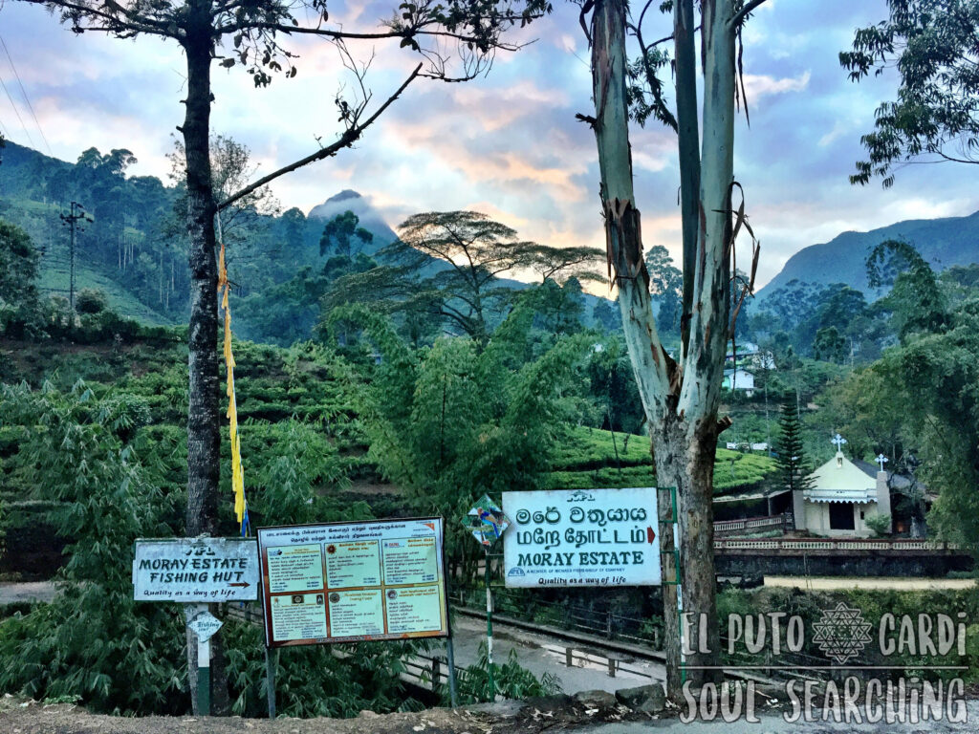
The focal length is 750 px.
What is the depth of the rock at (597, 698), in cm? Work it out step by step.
Edge pixels: (573, 698), (615, 698)
Physical span ≈ 27.1 cm
Apparent span = 615 − 573 = 42 px
Depth = focal length × physical span ÷ apparent span = 750 × 27.1 ÷ 42 = 483.9 cm
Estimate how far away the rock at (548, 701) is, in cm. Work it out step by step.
Edge pixels: (528, 705), (571, 699)
Physical span ≈ 27.5 cm
Apparent span = √((571 − 528)² + (705 − 699)²) = 43 px
Depth = focal length × physical span ÷ apparent span = 750 × 27.5 ÷ 43 = 479.7 cm
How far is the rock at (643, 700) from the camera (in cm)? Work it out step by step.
Edge pixels: (617, 701), (665, 692)
Physical span ≈ 31.5 cm
Apparent span = √((665 − 617)² + (701 − 692)²) = 49 px
Depth = focal length × physical span ÷ apparent span = 750 × 31.5 ÷ 49 = 482.1 cm
